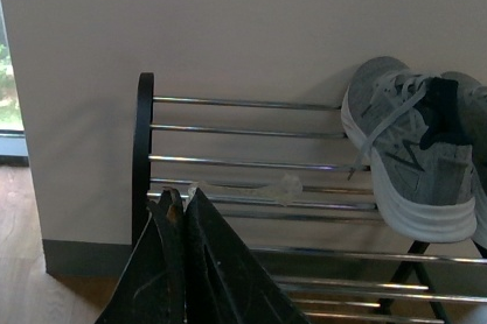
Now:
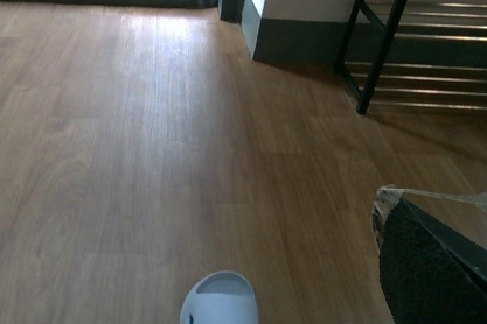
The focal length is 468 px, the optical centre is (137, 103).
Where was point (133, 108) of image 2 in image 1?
hidden
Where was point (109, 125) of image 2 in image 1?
hidden
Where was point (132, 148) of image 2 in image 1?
hidden
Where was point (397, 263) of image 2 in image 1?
on the gripper
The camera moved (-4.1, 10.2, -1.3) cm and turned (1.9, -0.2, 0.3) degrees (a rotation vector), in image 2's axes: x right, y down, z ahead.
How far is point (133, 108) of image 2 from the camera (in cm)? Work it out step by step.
In image 1: hidden, so can't triangulate
Depth ≈ 98.1 cm
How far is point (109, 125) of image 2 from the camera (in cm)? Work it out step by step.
In image 1: hidden, so can't triangulate
Depth ≈ 92.9 cm
